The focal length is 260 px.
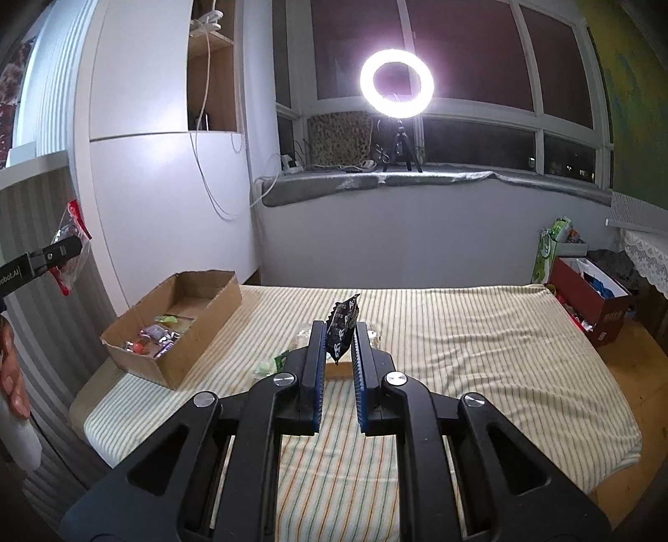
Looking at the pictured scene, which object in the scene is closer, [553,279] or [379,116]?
[553,279]

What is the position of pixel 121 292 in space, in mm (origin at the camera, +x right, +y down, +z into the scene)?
(-402, 53, 358)

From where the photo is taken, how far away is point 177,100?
0.451 metres

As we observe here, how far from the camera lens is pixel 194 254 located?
59.7cm

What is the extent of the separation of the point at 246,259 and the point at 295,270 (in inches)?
7.57

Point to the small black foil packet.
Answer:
(343, 323)

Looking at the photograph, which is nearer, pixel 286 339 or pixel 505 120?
pixel 286 339

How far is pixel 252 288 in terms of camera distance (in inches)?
20.45

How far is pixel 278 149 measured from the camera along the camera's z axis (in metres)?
1.058

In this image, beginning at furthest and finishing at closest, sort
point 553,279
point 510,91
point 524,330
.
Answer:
point 510,91, point 553,279, point 524,330

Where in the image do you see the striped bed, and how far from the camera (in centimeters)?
(459, 334), 33.7 centimeters

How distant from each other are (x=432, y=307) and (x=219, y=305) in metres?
0.351

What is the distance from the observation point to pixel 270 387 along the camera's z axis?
0.069 metres

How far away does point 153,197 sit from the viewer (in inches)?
17.43

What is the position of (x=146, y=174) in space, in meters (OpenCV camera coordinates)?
(-0.399, -0.190, 0.412)

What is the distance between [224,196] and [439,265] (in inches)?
29.51

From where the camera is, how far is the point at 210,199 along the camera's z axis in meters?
0.648

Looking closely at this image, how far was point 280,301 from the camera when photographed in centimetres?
46.7

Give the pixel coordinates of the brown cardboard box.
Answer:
[201,329]

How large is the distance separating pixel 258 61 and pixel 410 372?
1.144 m
